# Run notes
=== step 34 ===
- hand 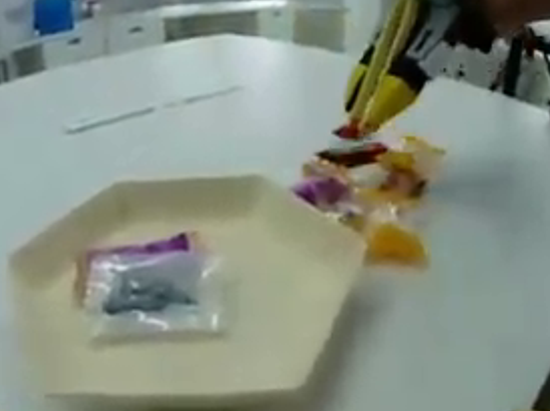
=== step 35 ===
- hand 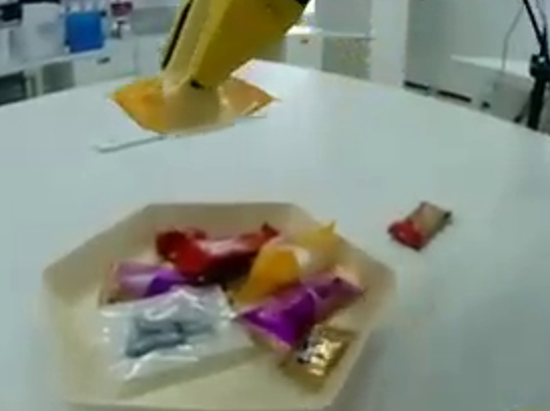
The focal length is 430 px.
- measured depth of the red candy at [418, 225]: 358mm.
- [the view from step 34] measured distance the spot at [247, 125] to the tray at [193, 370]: 386mm.
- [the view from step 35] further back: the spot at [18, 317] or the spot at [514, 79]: The spot at [514, 79].
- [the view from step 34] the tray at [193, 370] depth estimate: 202mm.
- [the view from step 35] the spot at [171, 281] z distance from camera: 254mm.
